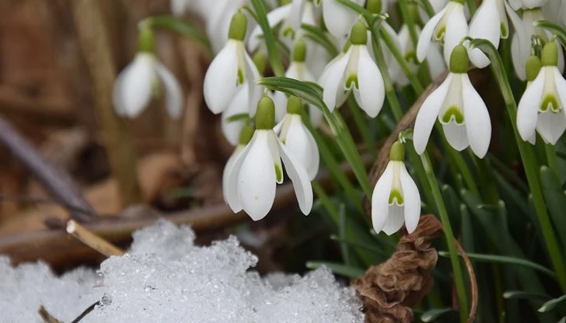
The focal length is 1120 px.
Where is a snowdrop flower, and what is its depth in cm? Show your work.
Location: (265, 169)
Endpoints: (262, 217), (268, 98)
Span in the image = sqrt((268 - 262)^2 + (217 - 98)^2) = 119 px
Real span ≈ 3.1 cm
Depth = focal length * real span / span in the image = 1120 * 3.1 / 119 = 29.2 cm
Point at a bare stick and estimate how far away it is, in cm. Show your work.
Location: (92, 239)
Endpoints: (67, 224), (121, 255)
Span in the image = sqrt((121 - 67)^2 + (255 - 224)^2) = 62 px
Real span ≈ 1.9 cm
Depth = focal length * real span / span in the image = 1120 * 1.9 / 62 = 34.3 cm
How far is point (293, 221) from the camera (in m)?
0.417
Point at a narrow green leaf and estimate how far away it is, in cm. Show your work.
Location: (505, 262)
Endpoints: (440, 251), (555, 274)
Span in the image = sqrt((555 - 440)^2 + (274 - 251)^2) = 117 px
Real span ≈ 3.2 cm
Depth = focal length * real span / span in the image = 1120 * 3.2 / 117 = 30.6 cm
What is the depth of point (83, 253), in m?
0.393
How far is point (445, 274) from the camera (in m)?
0.342
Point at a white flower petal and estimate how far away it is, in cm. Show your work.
Location: (257, 178)
Endpoints: (255, 220), (260, 130)
Span in the image = sqrt((260 - 255)^2 + (220 - 130)^2) = 90 px
Real span ≈ 2.3 cm
Depth = focal length * real span / span in the image = 1120 * 2.3 / 90 = 28.6 cm
